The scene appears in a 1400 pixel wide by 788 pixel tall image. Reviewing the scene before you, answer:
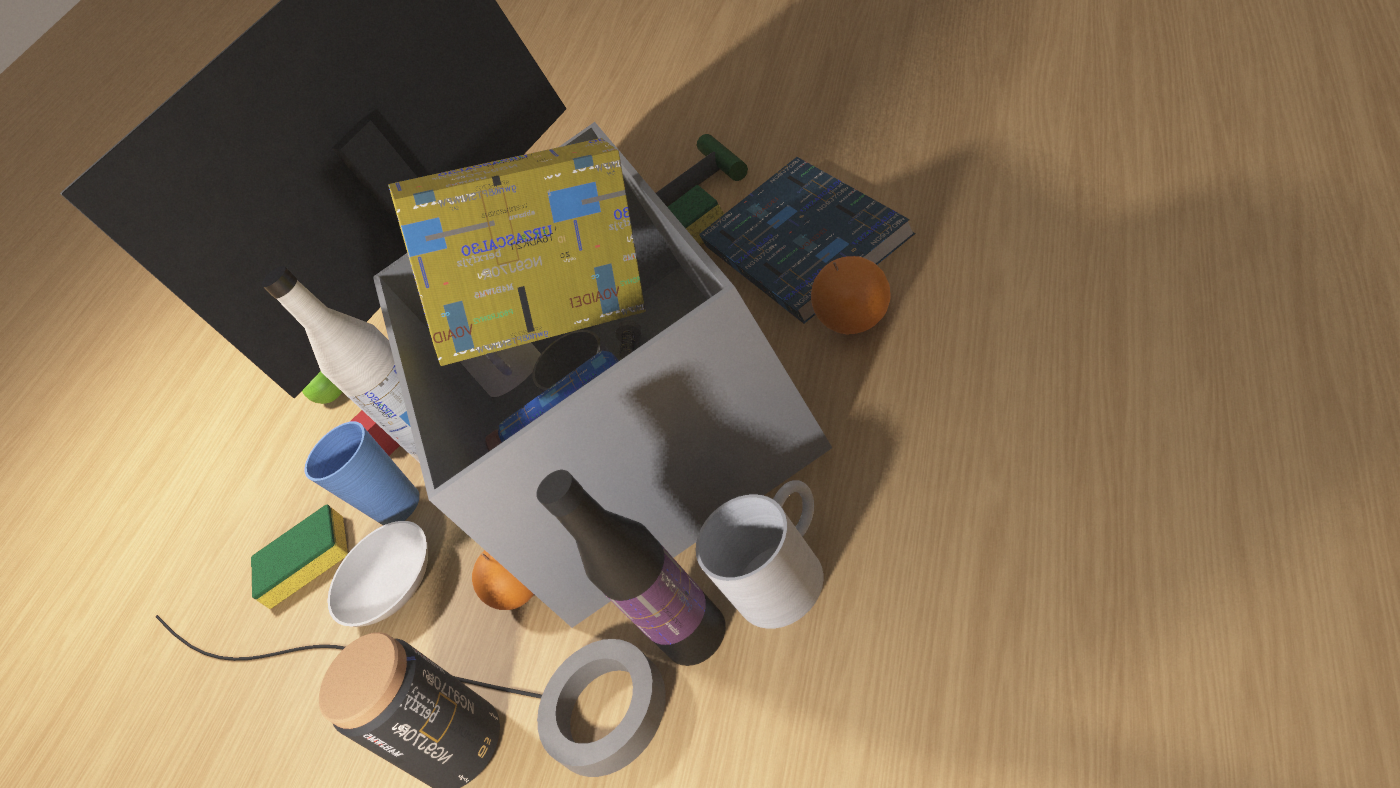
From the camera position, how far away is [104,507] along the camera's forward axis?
153.3 centimetres

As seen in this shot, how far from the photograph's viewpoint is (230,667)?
3.755 ft

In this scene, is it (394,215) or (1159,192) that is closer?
(1159,192)

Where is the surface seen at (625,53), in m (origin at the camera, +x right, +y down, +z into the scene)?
(-0.129, -0.588, 1.730)

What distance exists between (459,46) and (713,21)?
1.590 ft

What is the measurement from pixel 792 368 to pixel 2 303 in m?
2.307

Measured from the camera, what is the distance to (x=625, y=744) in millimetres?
811

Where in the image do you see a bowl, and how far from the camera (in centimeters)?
(379,575), 112.2 centimeters

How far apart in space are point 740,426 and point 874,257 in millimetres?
301

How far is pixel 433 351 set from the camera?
1.115 m

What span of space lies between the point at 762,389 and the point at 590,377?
0.554ft

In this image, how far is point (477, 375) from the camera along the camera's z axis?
42.10 inches

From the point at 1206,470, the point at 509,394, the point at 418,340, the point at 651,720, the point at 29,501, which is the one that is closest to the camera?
the point at 1206,470

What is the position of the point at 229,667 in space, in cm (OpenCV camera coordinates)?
(-53.8, 31.3, 114.5)

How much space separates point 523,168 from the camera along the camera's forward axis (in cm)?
91.3

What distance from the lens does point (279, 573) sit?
116.6cm

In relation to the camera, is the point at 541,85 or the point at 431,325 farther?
the point at 541,85

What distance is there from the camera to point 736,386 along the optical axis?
0.860 metres
